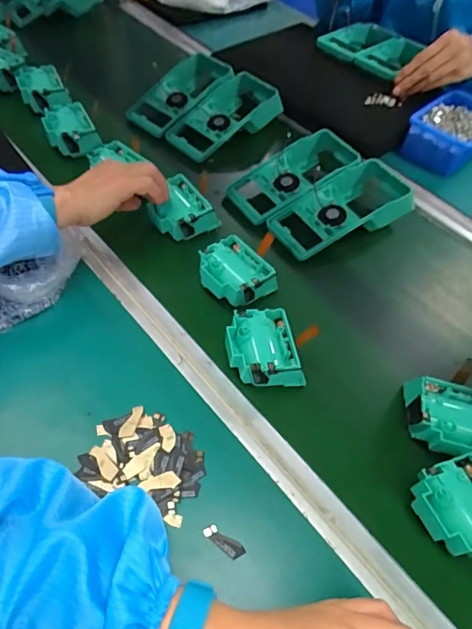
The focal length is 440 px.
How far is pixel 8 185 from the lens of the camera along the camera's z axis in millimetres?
428

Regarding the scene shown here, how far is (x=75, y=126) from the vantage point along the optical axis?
65.8cm

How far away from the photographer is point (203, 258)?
521mm

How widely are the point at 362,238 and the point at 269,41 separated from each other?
1.702 ft

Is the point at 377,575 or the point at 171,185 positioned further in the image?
the point at 171,185

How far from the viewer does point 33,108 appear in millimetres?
723

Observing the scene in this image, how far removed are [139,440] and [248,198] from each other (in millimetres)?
418

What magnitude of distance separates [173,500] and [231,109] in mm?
681

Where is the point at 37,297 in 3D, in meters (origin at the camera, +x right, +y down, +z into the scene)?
(-0.217, -0.015, 0.461)

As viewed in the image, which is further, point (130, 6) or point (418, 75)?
point (130, 6)

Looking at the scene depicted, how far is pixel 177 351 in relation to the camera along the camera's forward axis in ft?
1.53

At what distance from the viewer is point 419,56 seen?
827mm

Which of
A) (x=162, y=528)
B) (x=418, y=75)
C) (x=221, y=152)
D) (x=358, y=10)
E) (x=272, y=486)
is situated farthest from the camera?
(x=358, y=10)

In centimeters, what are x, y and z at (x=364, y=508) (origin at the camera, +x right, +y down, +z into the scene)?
(11.5, 18.2, 40.6)

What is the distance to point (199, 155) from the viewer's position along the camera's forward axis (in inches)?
28.17

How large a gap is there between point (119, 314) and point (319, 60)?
0.72m

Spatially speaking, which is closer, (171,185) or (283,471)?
(283,471)

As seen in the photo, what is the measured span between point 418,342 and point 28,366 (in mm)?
435

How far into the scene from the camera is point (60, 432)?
1.258 feet

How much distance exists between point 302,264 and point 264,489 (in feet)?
0.99

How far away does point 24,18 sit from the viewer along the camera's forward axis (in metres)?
0.95

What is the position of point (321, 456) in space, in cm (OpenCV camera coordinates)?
(8.0, 14.4, 43.6)

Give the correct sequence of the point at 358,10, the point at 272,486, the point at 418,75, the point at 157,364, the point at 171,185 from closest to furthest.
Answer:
1. the point at 272,486
2. the point at 157,364
3. the point at 171,185
4. the point at 418,75
5. the point at 358,10
